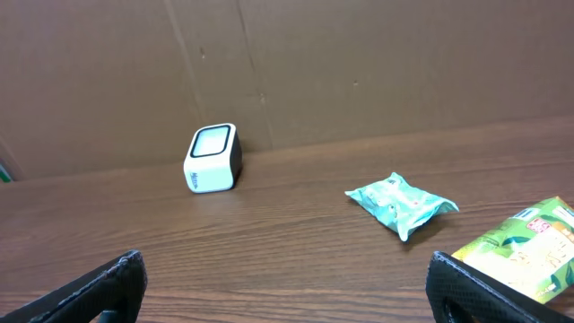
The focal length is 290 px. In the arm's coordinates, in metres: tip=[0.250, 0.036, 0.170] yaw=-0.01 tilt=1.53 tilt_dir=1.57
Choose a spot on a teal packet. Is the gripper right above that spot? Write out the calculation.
Teal packet: at (401, 202)
Where the gripper would land: below the image
Error right in the image ≈ 0.115 m
Error up in the image ≈ 0.228 m
Image right, in the arm's axes = (cos(yaw), sin(yaw)) = (cos(-0.01), sin(-0.01)) = (1.000, -0.010)
Image up, in the arm's axes = (-sin(yaw), cos(yaw)) = (0.010, 1.000)
Move = error right × image right + error up × image up = 0.115 × (1.000, -0.010) + 0.228 × (0.010, 1.000) = (0.117, 0.227) m
Goal = tip + move = (0.250, 0.036) + (0.117, 0.227) = (0.367, 0.263) m
Length of the move = √(0.117² + 0.227²) = 0.255 m
Lined up (within 0.02 m)? 0.255 ≥ 0.02, so no
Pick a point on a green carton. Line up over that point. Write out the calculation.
Green carton: at (526, 247)
Where the gripper would land: below the image
Error right in the image ≈ 0.181 m
Error up in the image ≈ 0.117 m
Image right, in the arm's axes = (cos(yaw), sin(yaw)) = (cos(-0.01), sin(-0.01)) = (1.000, -0.010)
Image up, in the arm's axes = (-sin(yaw), cos(yaw)) = (0.010, 1.000)
Move = error right × image right + error up × image up = 0.181 × (1.000, -0.010) + 0.117 × (0.010, 1.000) = (0.182, 0.115) m
Goal = tip + move = (0.250, 0.036) + (0.182, 0.115) = (0.432, 0.151) m
Length of the move = √(0.182² + 0.115²) = 0.215 m
Lined up before the move (within 0.02 m)? 0.215 ≥ 0.02, so no
